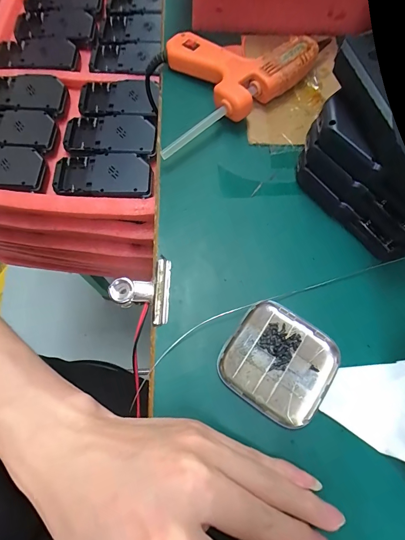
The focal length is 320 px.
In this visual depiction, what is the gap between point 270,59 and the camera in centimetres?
28.2

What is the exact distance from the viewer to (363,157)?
8.43 inches

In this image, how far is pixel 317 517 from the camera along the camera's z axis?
0.18m

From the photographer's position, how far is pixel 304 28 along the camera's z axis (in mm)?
334

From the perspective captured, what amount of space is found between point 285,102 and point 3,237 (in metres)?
0.40

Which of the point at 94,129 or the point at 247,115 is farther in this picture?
the point at 94,129

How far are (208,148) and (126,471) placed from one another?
9.73 inches

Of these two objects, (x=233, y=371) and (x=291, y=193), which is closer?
(x=233, y=371)

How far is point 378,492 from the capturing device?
0.20 m

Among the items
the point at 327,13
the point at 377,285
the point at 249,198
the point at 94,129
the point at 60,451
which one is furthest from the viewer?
the point at 94,129

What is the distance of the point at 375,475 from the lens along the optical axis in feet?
0.68

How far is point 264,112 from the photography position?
0.981 ft

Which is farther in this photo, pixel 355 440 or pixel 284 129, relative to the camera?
pixel 284 129

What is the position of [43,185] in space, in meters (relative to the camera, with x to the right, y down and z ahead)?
(-0.190, -0.100, 0.380)

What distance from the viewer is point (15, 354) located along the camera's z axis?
22.9 cm

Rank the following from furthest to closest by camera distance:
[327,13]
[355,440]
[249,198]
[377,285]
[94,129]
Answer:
[94,129] > [327,13] > [249,198] > [377,285] > [355,440]

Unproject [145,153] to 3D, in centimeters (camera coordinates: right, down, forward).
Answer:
(-7.1, -14.3, 39.2)

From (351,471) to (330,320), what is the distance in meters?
0.10

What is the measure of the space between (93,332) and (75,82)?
0.80 meters

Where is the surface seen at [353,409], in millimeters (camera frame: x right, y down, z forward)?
(102, 94, 214)

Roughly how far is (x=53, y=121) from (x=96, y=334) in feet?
2.58

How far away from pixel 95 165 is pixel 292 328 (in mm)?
301

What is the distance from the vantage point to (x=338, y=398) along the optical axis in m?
0.22
